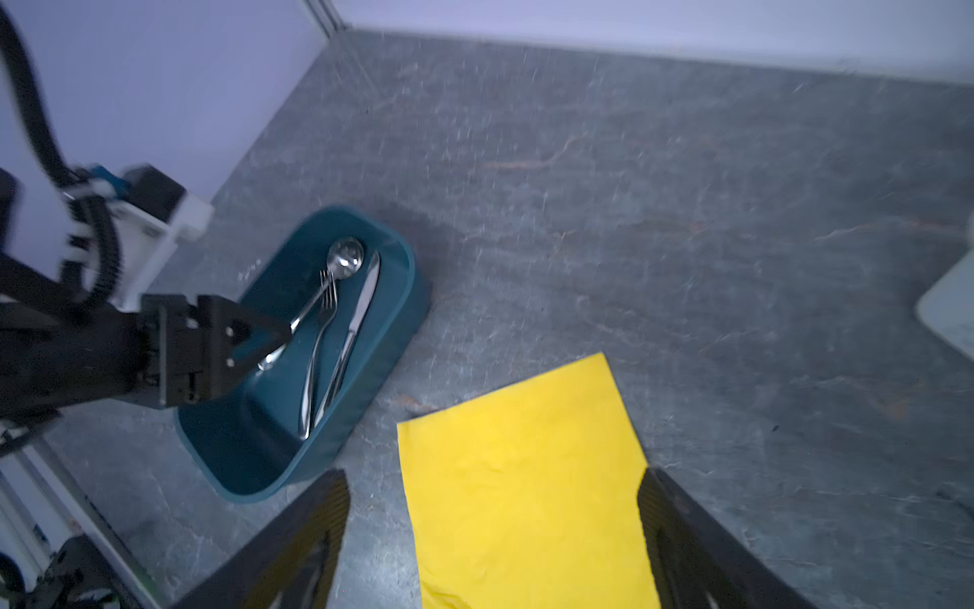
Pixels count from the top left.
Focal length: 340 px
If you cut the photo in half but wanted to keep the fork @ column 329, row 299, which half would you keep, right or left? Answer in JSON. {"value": "left"}
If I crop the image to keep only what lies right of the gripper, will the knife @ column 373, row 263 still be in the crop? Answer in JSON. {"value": "no"}
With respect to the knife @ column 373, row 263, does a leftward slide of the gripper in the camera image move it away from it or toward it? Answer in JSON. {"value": "toward it"}
